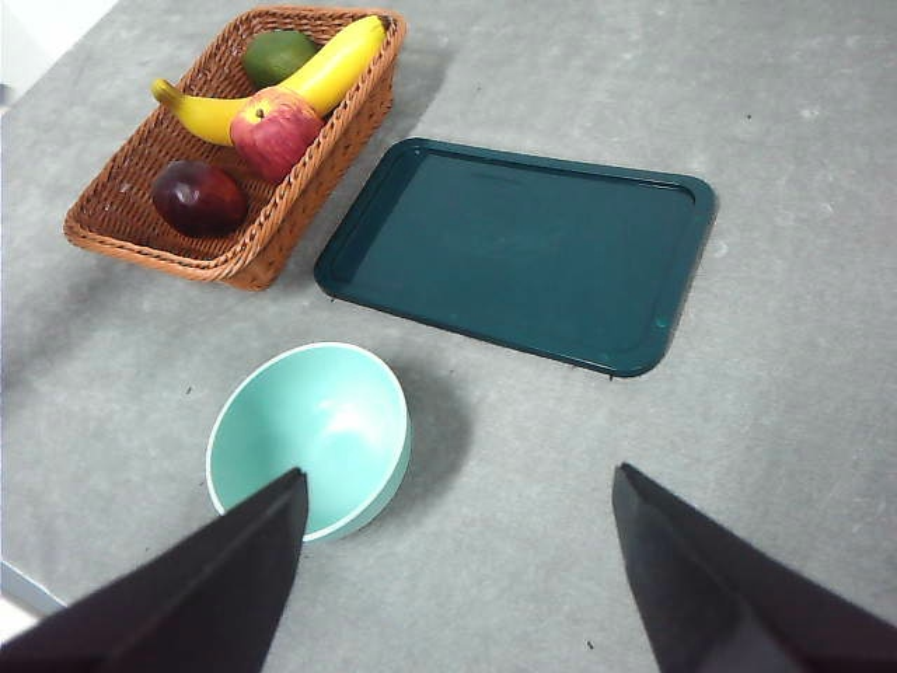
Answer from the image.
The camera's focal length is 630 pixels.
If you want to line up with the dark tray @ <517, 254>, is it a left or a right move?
Right.
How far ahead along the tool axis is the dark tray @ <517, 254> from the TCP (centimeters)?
Around 34.0 cm.
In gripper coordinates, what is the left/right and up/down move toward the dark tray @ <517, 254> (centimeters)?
4.2 cm to the right and 3.8 cm down.
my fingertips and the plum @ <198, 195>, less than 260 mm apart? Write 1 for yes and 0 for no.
0
